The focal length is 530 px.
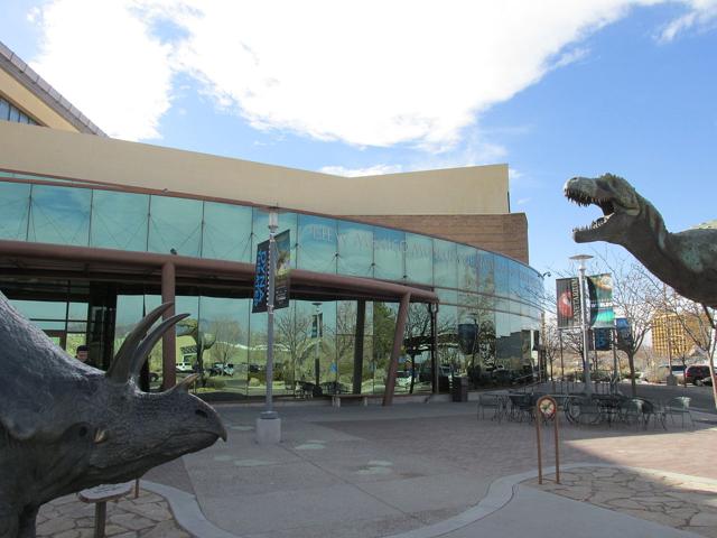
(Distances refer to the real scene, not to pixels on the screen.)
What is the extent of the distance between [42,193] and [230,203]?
5104mm

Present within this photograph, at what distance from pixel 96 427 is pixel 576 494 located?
644 cm

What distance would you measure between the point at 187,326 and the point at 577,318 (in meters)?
14.0

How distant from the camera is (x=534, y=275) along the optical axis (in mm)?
31406

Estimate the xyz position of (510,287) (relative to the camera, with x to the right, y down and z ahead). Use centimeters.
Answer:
(781, 95, 2752)

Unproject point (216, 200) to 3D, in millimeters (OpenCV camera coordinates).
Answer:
(-4364, -2121, 16469)

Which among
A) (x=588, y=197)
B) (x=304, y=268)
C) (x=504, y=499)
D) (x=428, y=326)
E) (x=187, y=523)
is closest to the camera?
(x=588, y=197)

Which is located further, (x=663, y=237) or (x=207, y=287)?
(x=207, y=287)

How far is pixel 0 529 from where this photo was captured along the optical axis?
219 centimetres

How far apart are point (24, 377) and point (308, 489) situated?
17.8ft

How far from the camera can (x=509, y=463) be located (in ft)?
30.1

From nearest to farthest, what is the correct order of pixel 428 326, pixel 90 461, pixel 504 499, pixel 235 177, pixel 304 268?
pixel 90 461 < pixel 504 499 < pixel 304 268 < pixel 428 326 < pixel 235 177

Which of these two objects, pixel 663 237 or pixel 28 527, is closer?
pixel 28 527

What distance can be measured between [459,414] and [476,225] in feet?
57.1

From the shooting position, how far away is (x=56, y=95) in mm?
43750

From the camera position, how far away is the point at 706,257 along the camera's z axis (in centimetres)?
449

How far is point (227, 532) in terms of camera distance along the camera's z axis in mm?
5379

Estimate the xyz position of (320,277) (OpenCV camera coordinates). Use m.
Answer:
(-1.19, 0.27, 16.91)

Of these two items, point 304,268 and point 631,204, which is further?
point 304,268

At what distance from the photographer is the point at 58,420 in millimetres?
2340

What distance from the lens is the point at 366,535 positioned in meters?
5.38

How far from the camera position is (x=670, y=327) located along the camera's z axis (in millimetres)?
32844

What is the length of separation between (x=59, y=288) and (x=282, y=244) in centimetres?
1012
